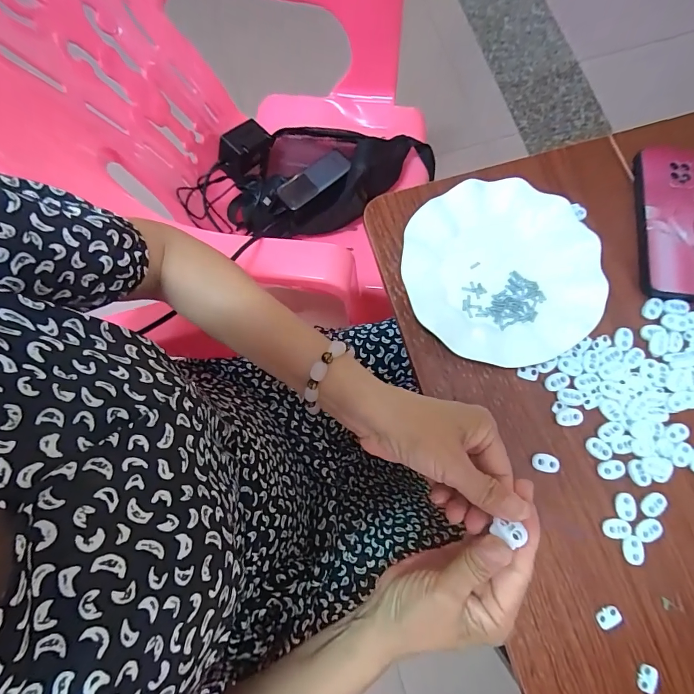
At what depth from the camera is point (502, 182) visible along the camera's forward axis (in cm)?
39.1

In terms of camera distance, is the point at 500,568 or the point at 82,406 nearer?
the point at 82,406

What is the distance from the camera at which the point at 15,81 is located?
1.279ft

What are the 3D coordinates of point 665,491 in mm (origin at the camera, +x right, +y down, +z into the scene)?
(278, 127, 338)

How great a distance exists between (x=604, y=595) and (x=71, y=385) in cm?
42.0

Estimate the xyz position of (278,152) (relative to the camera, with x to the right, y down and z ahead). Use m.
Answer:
(-0.130, -0.370, 0.735)

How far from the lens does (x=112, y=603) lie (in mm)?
162

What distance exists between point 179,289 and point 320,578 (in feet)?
1.049

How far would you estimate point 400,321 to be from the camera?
0.382 meters

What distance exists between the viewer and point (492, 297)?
0.380 m

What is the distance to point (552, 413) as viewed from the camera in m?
0.358

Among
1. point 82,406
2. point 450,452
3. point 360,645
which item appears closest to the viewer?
point 82,406

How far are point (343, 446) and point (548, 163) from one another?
413mm

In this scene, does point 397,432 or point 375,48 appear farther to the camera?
point 375,48

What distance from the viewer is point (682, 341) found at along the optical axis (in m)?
0.369

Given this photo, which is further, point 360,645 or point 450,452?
point 360,645

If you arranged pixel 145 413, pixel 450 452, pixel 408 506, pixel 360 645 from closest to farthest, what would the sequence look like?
pixel 145 413
pixel 450 452
pixel 360 645
pixel 408 506

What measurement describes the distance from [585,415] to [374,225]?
275 millimetres

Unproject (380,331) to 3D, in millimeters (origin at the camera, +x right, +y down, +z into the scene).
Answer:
(43, -20, 490)

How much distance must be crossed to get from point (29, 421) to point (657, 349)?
1.564 feet

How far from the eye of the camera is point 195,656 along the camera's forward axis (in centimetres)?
19.3

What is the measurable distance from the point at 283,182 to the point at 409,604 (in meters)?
0.624

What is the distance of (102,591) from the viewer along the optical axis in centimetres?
16.1
